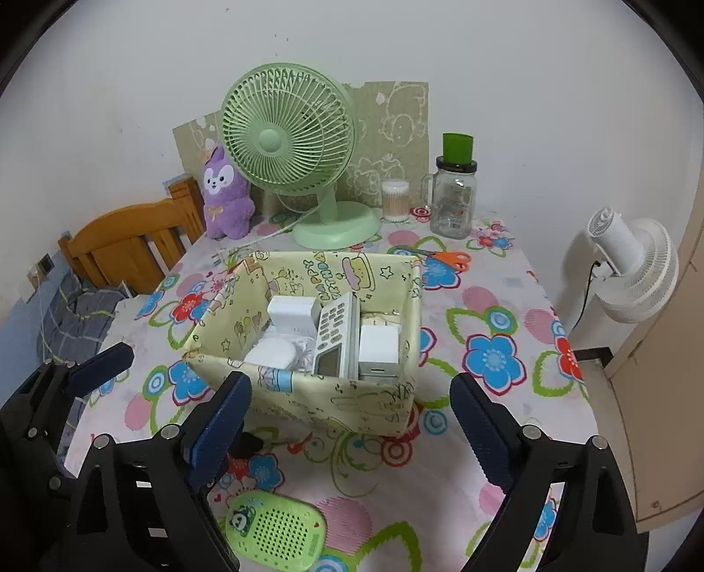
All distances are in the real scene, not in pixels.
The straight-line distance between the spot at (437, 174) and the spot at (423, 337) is 29.1cm.
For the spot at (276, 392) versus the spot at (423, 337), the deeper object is the spot at (423, 337).
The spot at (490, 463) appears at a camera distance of 7.1cm.
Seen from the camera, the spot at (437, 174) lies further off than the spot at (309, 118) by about 13.3cm.
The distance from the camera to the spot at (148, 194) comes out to 59.6cm.
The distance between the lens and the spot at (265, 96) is 27.1cm.
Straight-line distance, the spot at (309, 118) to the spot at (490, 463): 37.2cm.
